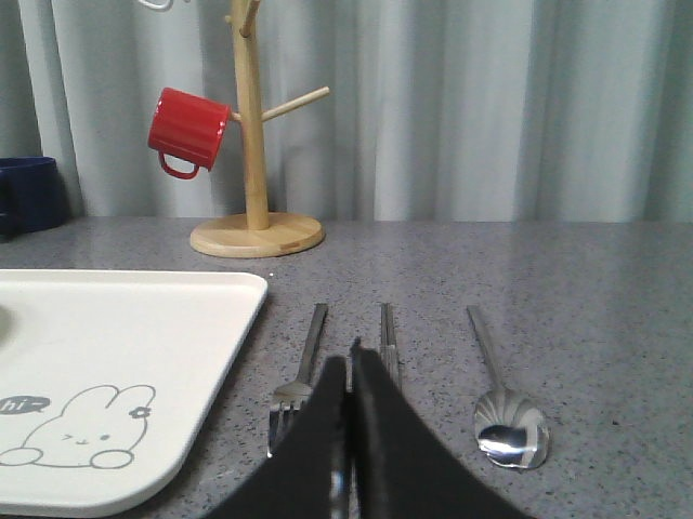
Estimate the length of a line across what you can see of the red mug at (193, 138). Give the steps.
Actual size ≈ 6.8 cm
Opposite edges: (151, 125), (219, 146)
Size in pixels = √((219 - 151)² + (146 - 125)²) = 71 px
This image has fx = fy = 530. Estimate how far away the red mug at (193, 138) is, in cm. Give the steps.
Distance = focal length · actual size / size in pixels = 530 · 6.8 / 71 = 50.8 cm
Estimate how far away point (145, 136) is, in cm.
69.7
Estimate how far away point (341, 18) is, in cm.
62.5
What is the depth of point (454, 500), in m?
0.063
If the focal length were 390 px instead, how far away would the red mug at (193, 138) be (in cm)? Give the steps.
Distance = focal length · actual size / size in pixels = 390 · 6.8 / 71 = 37.4 cm
